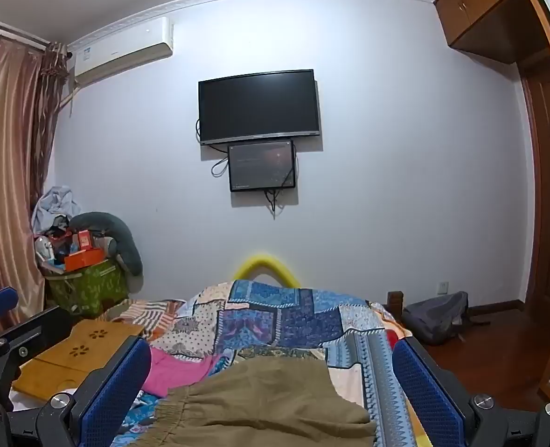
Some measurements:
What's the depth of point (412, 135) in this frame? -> 1.67 metres.
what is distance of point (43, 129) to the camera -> 1.63 metres.
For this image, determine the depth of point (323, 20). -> 1.62 metres.
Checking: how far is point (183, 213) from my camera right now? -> 1.81 metres.
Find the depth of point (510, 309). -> 1.71 metres.
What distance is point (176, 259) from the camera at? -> 1.84 metres.
